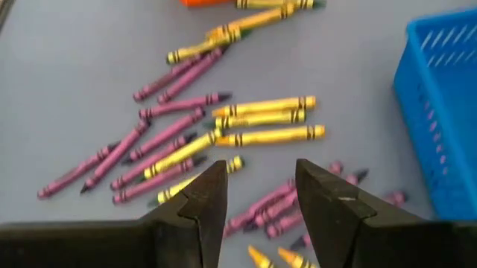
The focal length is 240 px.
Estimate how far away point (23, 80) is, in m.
0.29
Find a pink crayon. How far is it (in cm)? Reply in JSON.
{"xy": [127, 144], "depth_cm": 22.9}
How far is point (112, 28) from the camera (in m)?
0.28
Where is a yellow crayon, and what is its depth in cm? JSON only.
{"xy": [299, 103], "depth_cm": 21.0}
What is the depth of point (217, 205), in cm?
8.3
